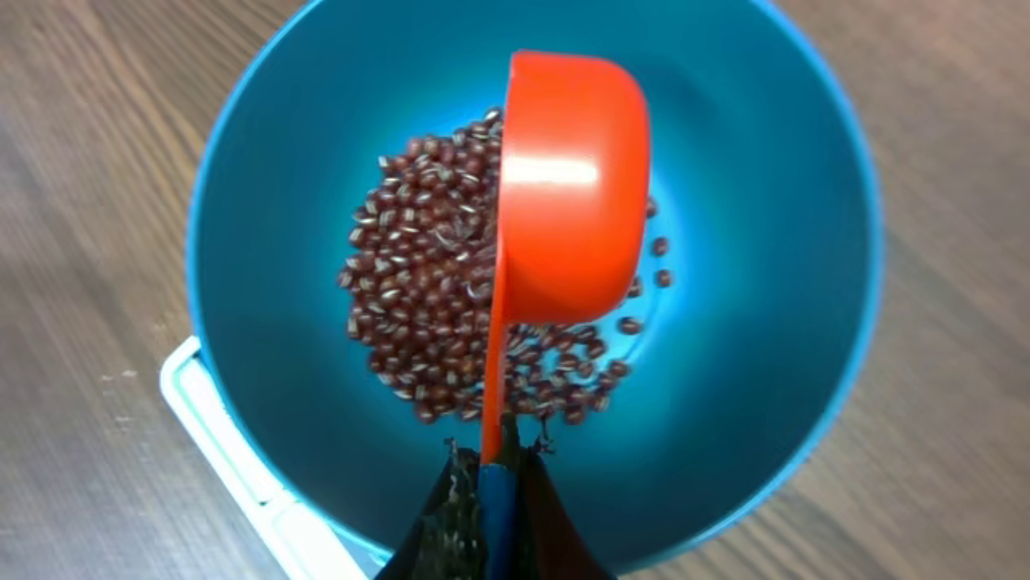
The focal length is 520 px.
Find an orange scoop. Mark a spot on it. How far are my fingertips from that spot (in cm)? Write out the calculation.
Where the fingertips would meet: at (509, 480), depth ≈ 9.5 cm
Orange scoop: at (576, 131), depth ≈ 9.8 cm
Ahead = object depth − fingertip depth = 9.8 − 9.5 = 0.3 cm
Right of the fingertips ≈ 1.3 cm
Down from the fingertips ≈ -6.4 cm
Straight-line distance = √(ahead² + right² + down²) = √(0.3² + 1.3² + (-6.4)²) = 6.5 cm
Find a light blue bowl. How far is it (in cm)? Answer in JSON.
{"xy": [377, 73], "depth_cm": 16.9}
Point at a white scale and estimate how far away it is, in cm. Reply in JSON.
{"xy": [316, 556], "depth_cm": 19.6}
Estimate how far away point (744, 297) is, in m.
0.163
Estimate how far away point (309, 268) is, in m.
0.169
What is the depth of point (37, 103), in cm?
26.2
